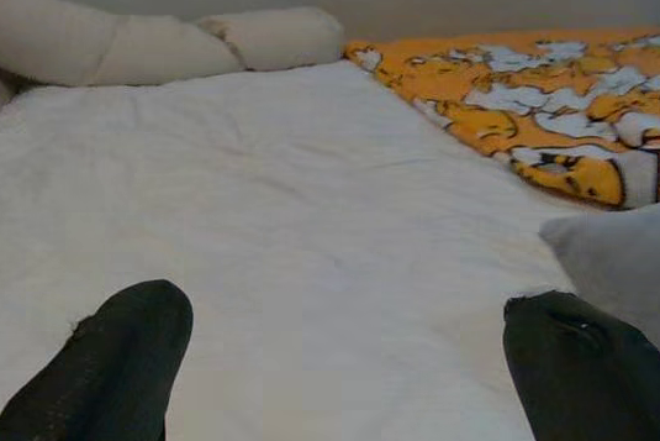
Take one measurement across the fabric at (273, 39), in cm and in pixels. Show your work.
Real size: about 25.0 cm
Edges: (228, 44), (343, 32)
Apparent size = sqrt((343 - 228)^2 + (44 - 32)^2) = 116 px
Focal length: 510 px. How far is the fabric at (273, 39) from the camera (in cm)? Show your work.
Depth = focal length * real size / apparent size = 510 * 25.0 / 116 = 109.9 cm
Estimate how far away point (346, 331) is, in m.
0.38
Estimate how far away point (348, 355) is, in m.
0.36
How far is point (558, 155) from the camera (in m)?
0.60
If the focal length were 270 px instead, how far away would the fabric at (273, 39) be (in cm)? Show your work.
Depth = focal length * real size / apparent size = 270 * 25.0 / 116 = 58.2 cm
